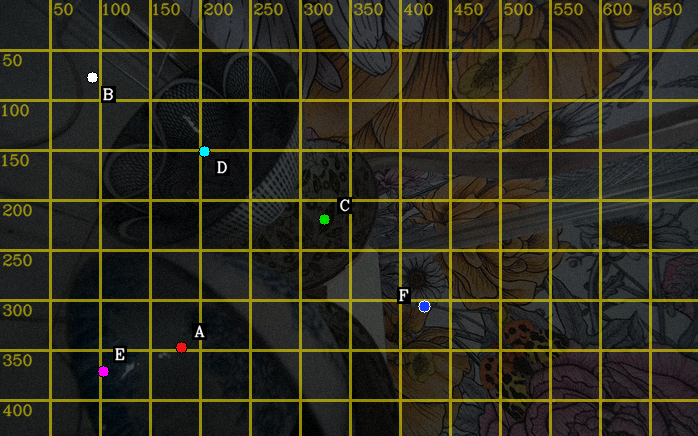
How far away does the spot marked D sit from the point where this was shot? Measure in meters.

0.165 m

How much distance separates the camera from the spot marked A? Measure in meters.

0.120 m

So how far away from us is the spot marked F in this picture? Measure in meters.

0.547 m

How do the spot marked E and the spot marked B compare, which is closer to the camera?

The spot marked E

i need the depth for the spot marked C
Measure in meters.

0.223 m

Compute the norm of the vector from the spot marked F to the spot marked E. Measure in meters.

0.538 m

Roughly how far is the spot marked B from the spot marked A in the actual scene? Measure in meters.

0.171 m

